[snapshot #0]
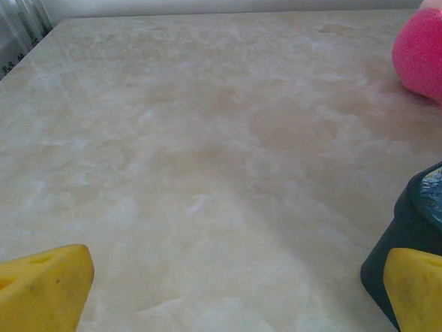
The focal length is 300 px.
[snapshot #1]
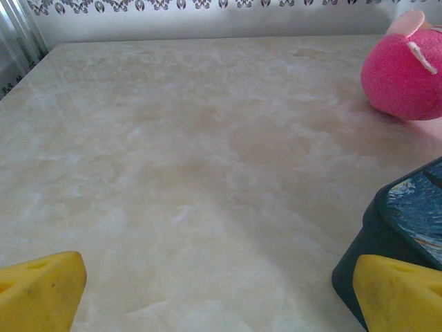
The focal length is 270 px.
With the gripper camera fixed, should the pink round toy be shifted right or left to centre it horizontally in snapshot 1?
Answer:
Left
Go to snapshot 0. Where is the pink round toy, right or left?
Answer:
Right
